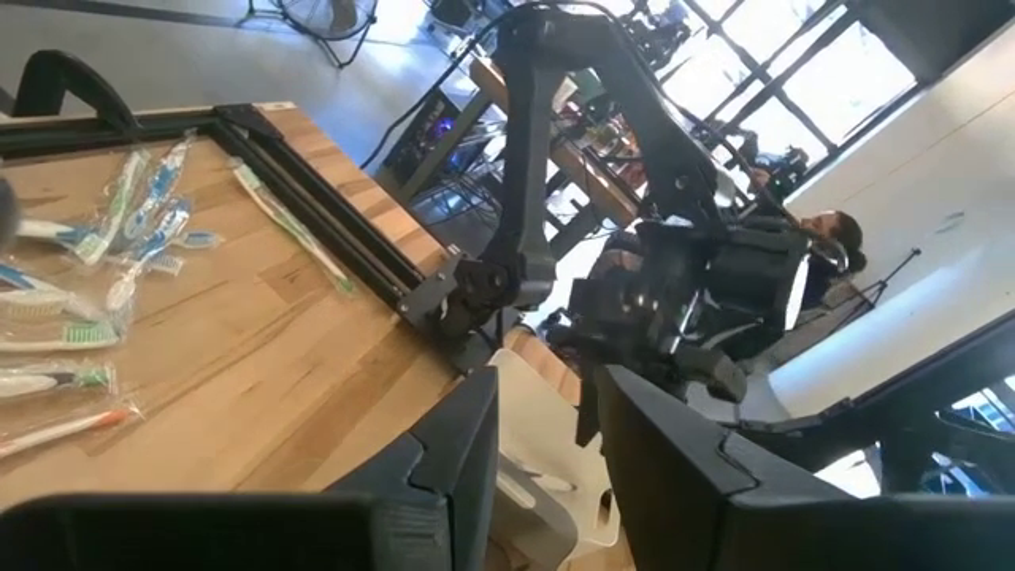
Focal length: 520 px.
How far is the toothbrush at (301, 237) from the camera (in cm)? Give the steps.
Physical size ≈ 19.6 cm
Endpoints: (234, 166), (351, 289)
Size in pixels = sqrt((351 - 234)^2 + (289 - 166)^2) = 170 px
Distance from the camera = focal length * physical size / size in pixels = 520 * 19.6 / 170 = 60.0 cm
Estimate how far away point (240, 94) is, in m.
2.148
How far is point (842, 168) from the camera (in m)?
3.827
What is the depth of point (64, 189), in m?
0.431
